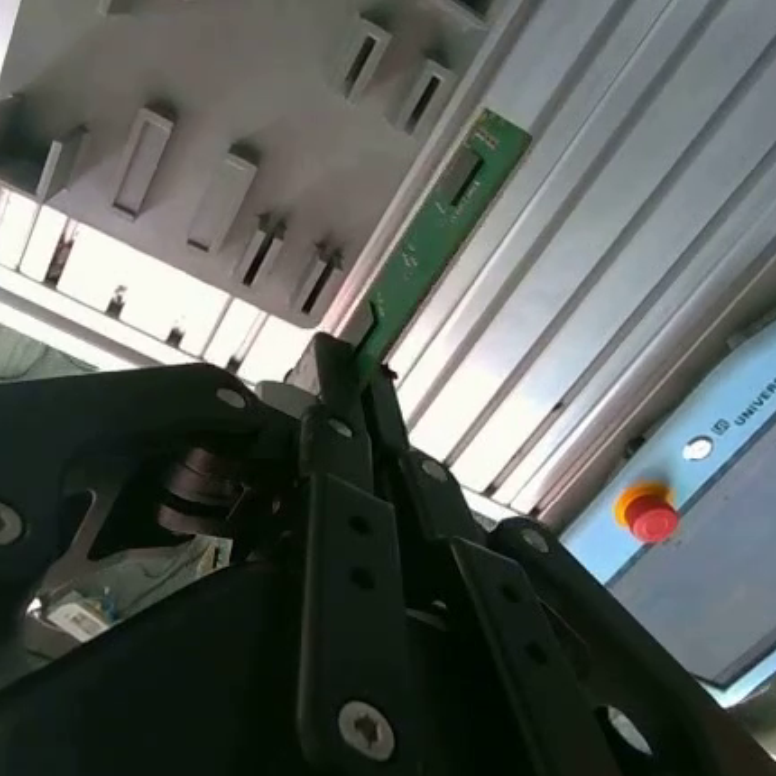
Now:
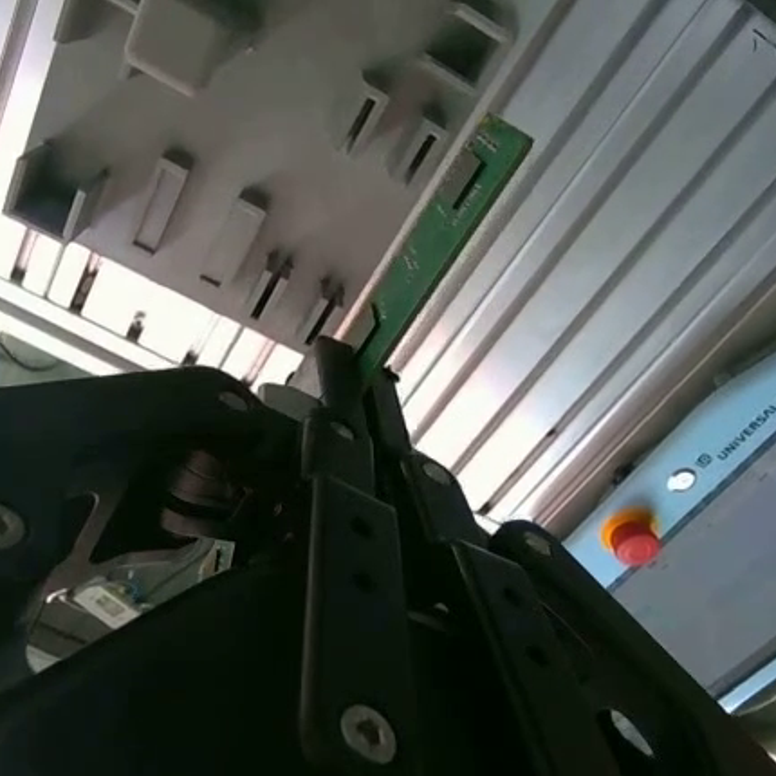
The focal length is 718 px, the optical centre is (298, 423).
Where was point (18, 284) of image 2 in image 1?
out of view
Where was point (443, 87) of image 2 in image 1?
[446, 30]
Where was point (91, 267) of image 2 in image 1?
[66, 237]
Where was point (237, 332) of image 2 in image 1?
[226, 304]
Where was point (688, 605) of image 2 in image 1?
[702, 584]
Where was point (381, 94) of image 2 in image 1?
[382, 32]
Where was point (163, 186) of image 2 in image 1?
[145, 141]
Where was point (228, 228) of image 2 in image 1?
[216, 186]
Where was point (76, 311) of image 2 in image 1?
[51, 284]
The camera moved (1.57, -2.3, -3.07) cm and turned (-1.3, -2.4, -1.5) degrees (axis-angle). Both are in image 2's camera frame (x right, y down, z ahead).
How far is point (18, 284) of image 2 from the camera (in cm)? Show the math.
In image 1: out of view, so can't triangulate
Estimated depth ~ 44.7 cm
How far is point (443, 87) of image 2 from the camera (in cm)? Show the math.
In image 1: (446, 30)
Lens distortion: small
Corrected for the turn = (446, 30) rotated by (1.3, 2.4, 1.5) degrees = (491, 9)
Shift in y = 9 - 87 = -78 px
Pixels from centre = 9 - 423 = -414 px
Depth = (focal length * move down - pixels from centre * move ahead) / shift = (718 * (-2.3) - (-414) * (-3.07)) / (-78) = (-1651.4 - 1270.98) / (-78) = -2922.38 / (-78) = 37.5 cm
